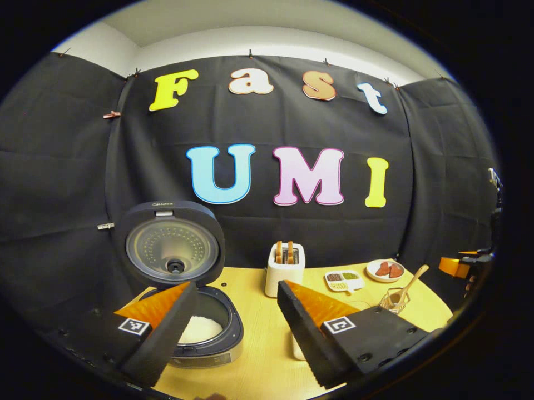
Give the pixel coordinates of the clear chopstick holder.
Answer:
(388, 302)

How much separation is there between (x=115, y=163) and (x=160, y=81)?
0.660 metres

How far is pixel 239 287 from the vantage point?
597mm

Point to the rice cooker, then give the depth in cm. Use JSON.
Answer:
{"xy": [197, 327], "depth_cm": 31.3}

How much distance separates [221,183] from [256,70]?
794 mm

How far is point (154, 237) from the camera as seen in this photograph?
0.302 meters

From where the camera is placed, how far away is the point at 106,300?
19.75 inches

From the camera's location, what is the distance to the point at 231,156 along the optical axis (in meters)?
0.778

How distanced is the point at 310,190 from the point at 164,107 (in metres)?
0.922

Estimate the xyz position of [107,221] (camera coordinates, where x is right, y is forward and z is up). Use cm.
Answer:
(-84.2, 66.2, -12.5)

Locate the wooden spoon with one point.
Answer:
(409, 280)

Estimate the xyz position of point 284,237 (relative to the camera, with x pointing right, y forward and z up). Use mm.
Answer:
(86, 795, -193)

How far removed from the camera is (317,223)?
80.3cm

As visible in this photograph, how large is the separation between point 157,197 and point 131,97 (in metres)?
0.820

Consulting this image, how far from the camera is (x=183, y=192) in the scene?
75.9 centimetres

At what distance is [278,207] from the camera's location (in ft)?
2.602

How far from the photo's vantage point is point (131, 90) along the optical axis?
27.66 inches

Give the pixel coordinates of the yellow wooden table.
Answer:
[258,361]

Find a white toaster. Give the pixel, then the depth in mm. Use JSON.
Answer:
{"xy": [286, 267], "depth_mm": 515}

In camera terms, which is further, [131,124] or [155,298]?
[131,124]

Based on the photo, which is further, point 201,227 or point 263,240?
point 263,240

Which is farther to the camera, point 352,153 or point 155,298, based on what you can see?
point 352,153
